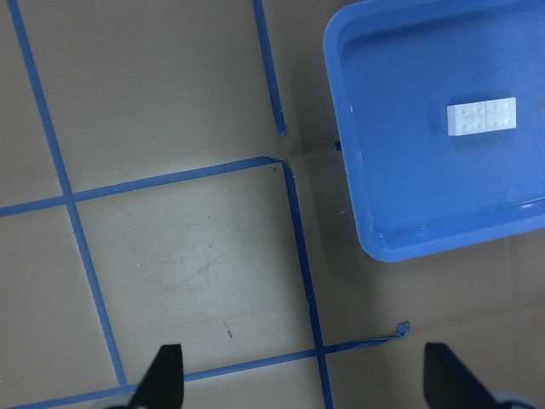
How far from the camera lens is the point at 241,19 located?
404 millimetres

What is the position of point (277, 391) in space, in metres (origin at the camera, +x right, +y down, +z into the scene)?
(0.003, 0.227, 0.484)

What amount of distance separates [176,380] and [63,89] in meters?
0.376

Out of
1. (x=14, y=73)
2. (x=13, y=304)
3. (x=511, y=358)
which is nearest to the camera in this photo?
(x=14, y=73)

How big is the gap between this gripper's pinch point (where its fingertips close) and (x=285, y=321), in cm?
31.8

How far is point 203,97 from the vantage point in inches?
16.43

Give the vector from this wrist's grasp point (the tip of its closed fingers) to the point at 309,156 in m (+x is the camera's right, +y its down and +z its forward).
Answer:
(0.026, -0.112, 0.274)

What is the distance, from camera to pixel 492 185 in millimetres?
448

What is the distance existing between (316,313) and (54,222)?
0.312 metres

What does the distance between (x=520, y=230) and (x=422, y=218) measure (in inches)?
3.97

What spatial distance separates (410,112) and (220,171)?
0.217 metres

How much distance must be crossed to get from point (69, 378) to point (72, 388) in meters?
0.014

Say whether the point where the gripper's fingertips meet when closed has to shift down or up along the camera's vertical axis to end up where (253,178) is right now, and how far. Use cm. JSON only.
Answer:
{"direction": "up", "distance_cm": 8.8}

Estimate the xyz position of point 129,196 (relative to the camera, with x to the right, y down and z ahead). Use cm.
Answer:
(-15.8, -1.1, 43.3)

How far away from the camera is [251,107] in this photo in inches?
16.59

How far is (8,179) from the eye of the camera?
422mm

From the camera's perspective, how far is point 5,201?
1.399 ft

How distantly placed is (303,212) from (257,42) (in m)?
0.188

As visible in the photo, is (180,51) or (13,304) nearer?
(180,51)

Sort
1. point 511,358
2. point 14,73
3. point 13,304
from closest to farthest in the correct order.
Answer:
point 14,73 < point 13,304 < point 511,358

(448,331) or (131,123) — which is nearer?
(131,123)

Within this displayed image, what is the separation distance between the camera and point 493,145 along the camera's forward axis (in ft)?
1.444

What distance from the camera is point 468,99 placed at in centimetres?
42.9

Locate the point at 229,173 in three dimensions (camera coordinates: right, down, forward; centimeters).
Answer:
(-4.9, -3.6, 43.3)

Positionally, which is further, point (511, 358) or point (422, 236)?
point (511, 358)

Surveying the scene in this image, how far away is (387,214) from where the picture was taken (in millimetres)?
449

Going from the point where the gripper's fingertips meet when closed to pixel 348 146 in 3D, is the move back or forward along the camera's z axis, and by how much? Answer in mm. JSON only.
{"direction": "forward", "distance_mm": 241}
